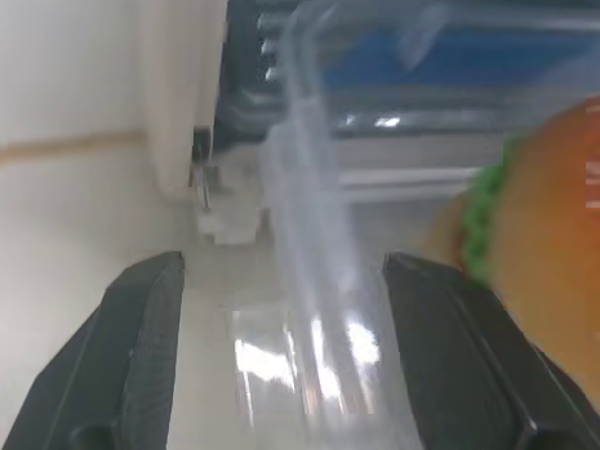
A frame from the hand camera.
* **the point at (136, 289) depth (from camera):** 0.076 meters
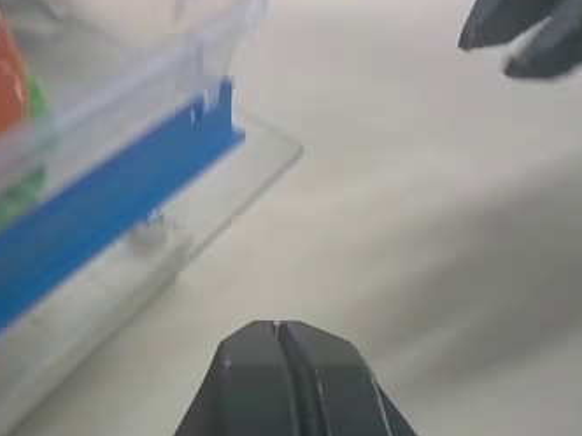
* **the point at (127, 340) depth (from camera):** 0.211 meters
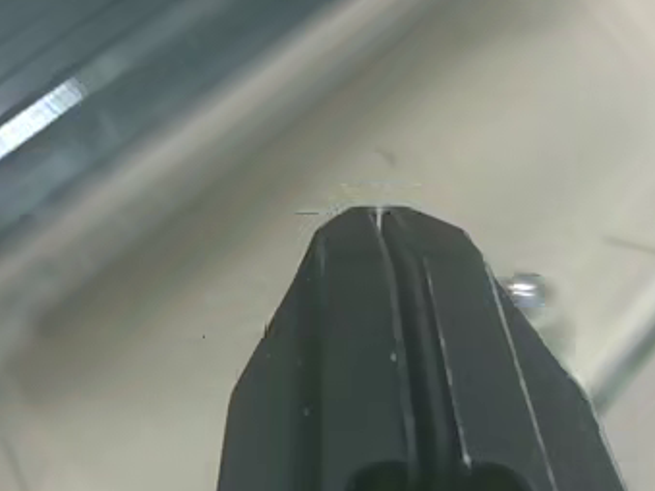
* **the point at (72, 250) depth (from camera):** 0.187 meters
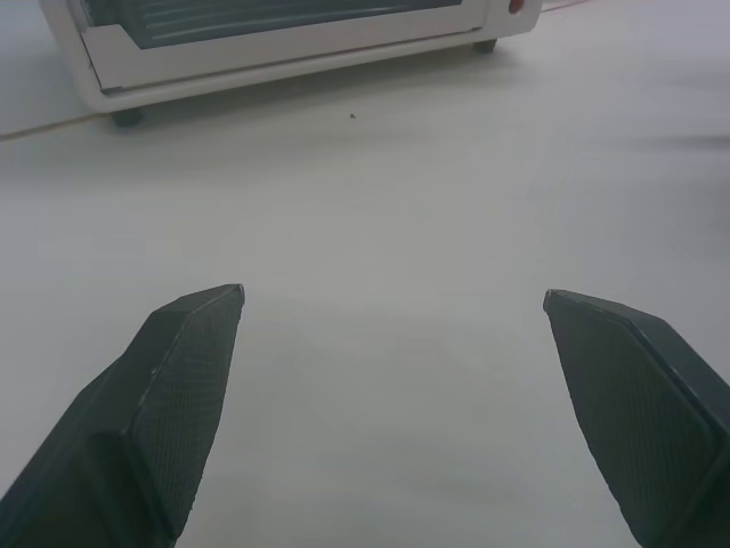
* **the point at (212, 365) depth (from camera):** 0.080 meters
